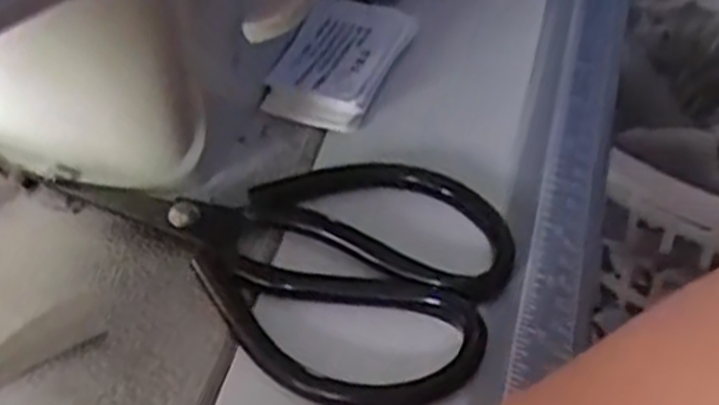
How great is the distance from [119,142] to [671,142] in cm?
40.6

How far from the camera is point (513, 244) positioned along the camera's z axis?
343 millimetres

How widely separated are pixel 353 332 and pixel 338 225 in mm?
44

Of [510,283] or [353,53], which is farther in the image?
[353,53]

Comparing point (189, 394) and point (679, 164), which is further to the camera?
point (679, 164)

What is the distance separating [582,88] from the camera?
414mm

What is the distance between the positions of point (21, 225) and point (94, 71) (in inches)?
3.06

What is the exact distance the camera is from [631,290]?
0.667m

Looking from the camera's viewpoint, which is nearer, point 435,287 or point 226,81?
point 435,287

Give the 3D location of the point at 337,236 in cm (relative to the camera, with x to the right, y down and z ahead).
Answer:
(-0.8, 1.3, 34.3)

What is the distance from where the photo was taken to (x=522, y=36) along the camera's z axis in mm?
439

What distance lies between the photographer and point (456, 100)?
15.51 inches

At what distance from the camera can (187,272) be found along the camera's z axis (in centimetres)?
33.7

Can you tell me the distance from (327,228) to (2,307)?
12.2 centimetres

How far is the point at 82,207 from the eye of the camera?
0.358 metres

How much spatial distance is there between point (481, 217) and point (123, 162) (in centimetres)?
13.8

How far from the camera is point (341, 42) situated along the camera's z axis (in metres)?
0.414

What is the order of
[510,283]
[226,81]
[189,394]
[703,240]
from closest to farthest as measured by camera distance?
[189,394], [510,283], [226,81], [703,240]

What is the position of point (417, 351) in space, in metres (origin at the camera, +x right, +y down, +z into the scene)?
(0.020, 0.051, 0.316)

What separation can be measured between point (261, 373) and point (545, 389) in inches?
3.78

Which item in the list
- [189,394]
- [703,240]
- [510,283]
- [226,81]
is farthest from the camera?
[703,240]

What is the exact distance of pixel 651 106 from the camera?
674mm

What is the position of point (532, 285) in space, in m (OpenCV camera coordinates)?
(0.064, 0.030, 0.343)
